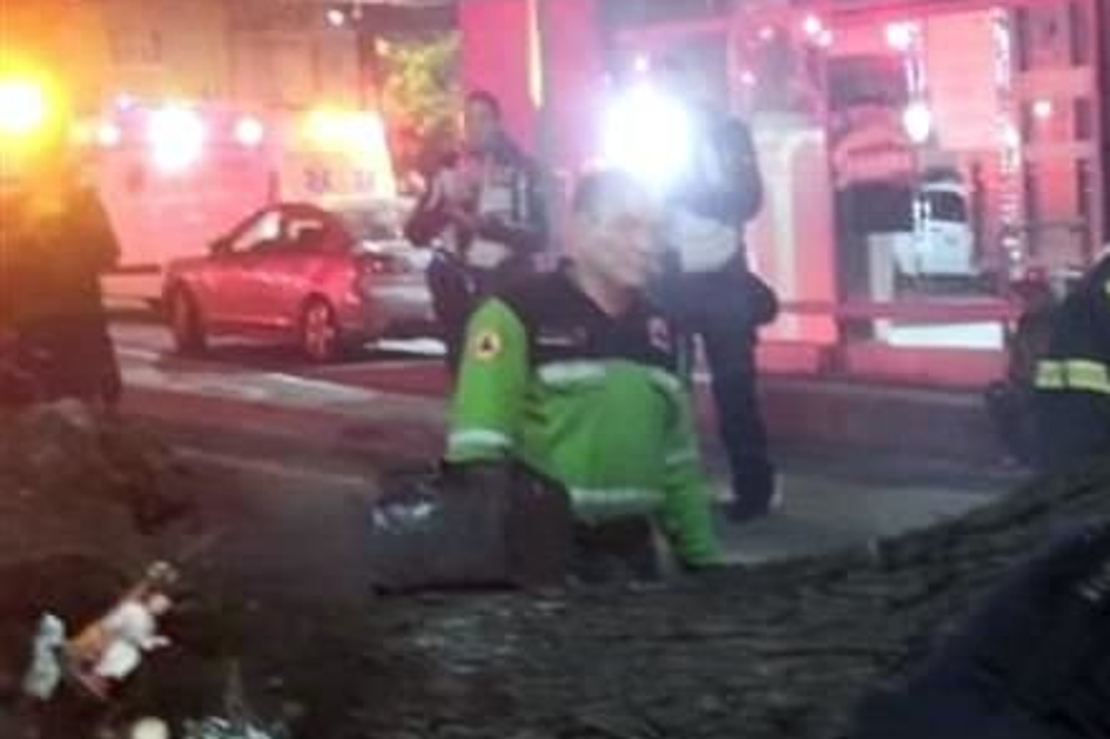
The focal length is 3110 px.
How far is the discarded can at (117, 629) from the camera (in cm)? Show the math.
Edge pixels: (68, 676), (178, 580)
Actual span ~ 20.8 cm
Span in pixels = sqrt((178 - 68)**2 + (676 - 580)**2) = 146 px
Depth = focal length * actual span / span in pixels = 3110 * 20.8 / 146 = 443.1 cm
